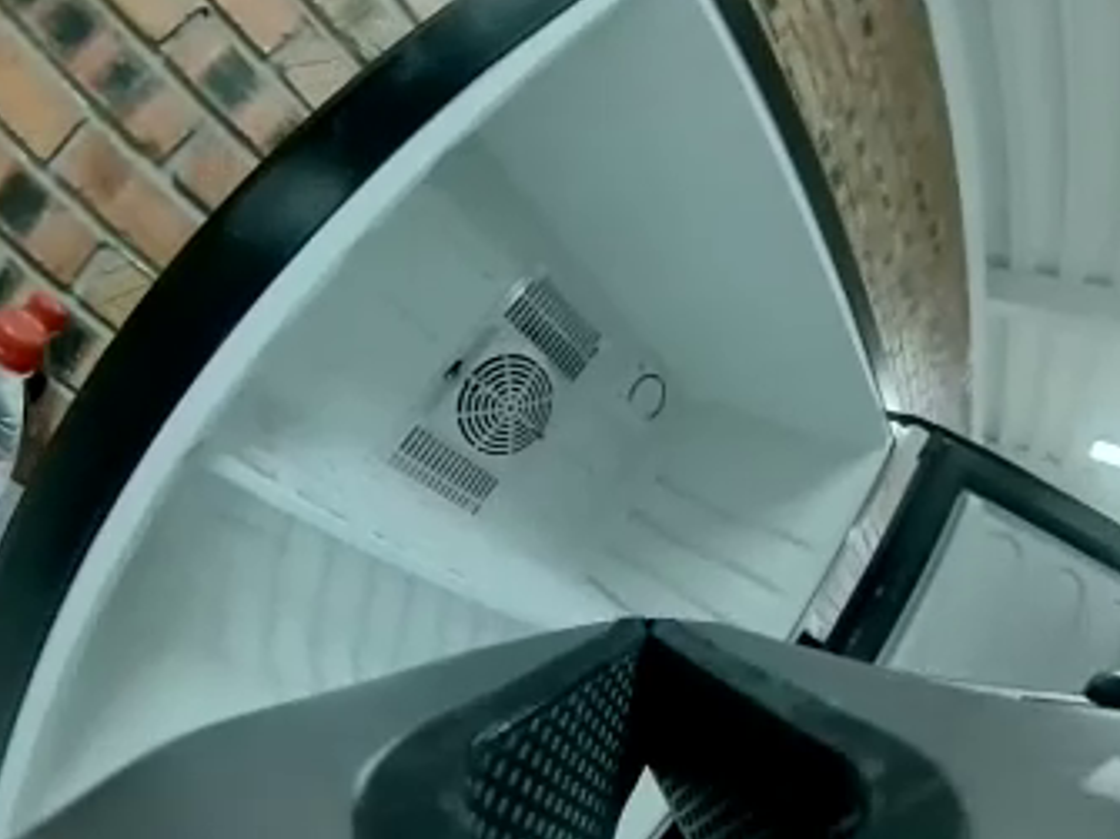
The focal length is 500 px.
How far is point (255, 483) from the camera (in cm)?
27.8
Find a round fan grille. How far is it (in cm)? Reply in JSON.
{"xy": [503, 406], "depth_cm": 37.5}
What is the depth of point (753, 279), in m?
0.302
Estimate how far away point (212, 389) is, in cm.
10.1
